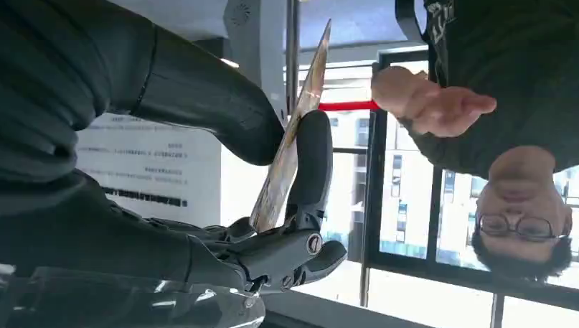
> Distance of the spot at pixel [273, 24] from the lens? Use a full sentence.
The spot at pixel [273, 24] sits 1.37 meters from the camera.
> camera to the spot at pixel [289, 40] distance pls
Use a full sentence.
Looking through the camera, the spot at pixel [289, 40] is about 1.60 meters away.
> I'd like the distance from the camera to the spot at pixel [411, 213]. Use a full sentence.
In this image, the depth of the spot at pixel [411, 213] is roughly 3.21 meters.
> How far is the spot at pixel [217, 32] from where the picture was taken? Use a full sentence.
The camera sees the spot at pixel [217, 32] at a depth of 2.95 meters.
